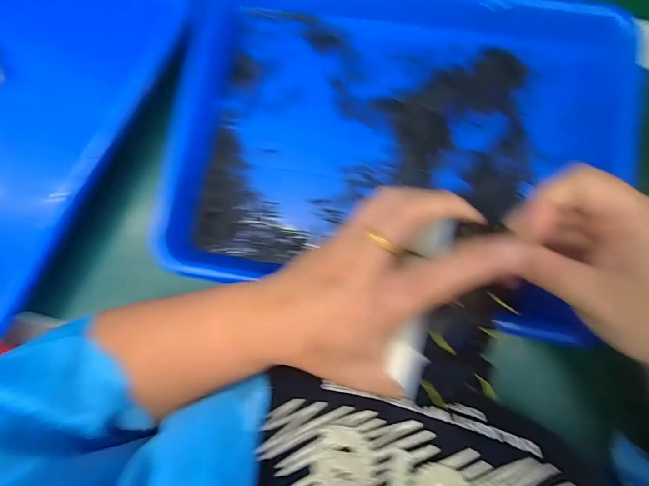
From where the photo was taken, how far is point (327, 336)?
18.6 centimetres

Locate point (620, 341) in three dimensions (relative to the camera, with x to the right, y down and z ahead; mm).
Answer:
(142, 47, 165)

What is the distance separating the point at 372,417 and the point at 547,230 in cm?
13.4

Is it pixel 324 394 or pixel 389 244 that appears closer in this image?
pixel 389 244

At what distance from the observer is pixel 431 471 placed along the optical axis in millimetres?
186

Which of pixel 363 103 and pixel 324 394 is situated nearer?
pixel 324 394

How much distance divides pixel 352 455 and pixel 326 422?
0.02 m

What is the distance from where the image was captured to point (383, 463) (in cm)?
18.3

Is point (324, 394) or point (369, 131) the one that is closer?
point (324, 394)

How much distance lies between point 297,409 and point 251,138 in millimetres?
202

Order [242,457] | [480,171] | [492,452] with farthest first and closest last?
1. [480,171]
2. [492,452]
3. [242,457]

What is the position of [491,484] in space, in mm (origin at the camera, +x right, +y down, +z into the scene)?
(83, 118, 177)

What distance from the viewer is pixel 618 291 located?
0.523 feet

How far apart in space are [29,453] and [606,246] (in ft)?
0.95

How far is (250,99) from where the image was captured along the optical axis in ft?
0.95

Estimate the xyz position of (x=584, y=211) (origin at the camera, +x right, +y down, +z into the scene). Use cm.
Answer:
(12.5, -1.6, 16.2)

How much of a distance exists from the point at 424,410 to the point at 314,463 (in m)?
0.07

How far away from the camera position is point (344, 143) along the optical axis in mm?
284

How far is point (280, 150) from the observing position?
0.946 feet

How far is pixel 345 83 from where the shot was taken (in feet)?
0.94

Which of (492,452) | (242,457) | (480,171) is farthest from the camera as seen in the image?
(480,171)

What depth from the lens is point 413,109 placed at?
0.28 metres

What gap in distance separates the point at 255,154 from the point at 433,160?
14.1 centimetres
